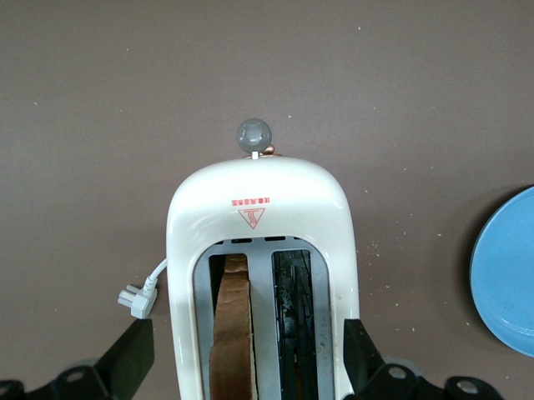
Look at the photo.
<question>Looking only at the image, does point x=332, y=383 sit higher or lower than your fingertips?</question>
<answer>Lower</answer>
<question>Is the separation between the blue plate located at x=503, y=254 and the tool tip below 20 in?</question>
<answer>Yes</answer>
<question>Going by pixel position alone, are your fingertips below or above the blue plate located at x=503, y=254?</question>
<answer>Below</answer>
